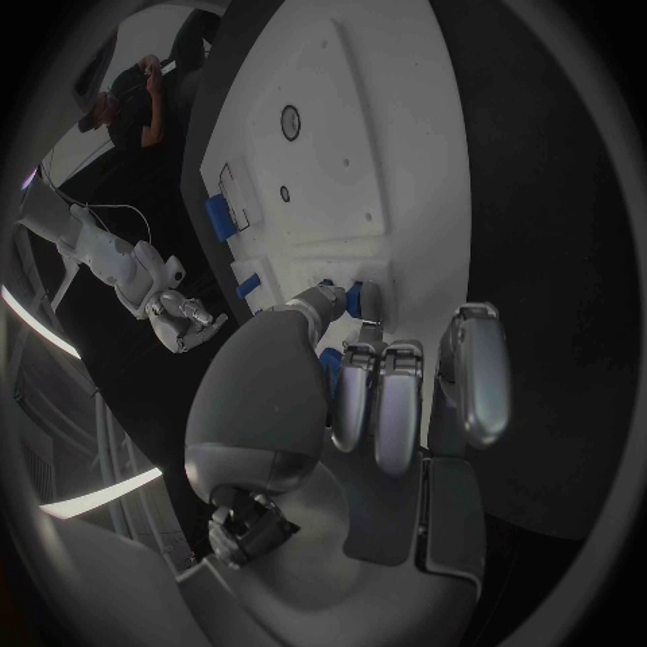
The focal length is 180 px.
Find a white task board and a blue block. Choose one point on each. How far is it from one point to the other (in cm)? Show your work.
White task board: pixel (329, 174), depth: about 10.7 cm
Blue block: pixel (223, 225), depth: about 24.9 cm
Offset in the image plane: about 17.2 cm
Depth offset = 24.9 - 10.7 = 14.2 cm
Straight-line distance = sqrt(offset in the image plane^2 + depth offset^2) = sqrt(17.2^2 + 14.2^2) = 22.3 cm
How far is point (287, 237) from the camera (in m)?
0.176
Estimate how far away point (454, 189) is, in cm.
7.0
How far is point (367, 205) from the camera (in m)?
0.102
